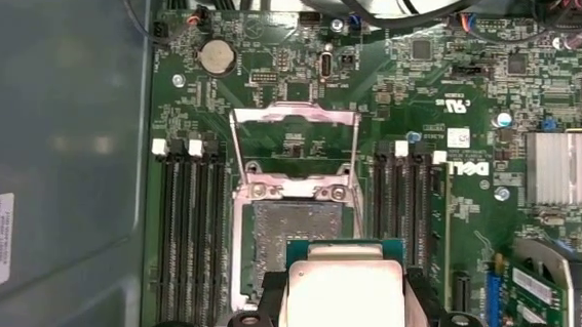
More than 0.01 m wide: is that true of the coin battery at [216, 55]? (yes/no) yes
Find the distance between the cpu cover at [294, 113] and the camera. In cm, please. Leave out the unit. 24.2
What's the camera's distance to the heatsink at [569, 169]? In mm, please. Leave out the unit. 230
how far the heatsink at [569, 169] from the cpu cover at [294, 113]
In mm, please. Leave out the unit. 161
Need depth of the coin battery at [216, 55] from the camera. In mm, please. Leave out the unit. 240
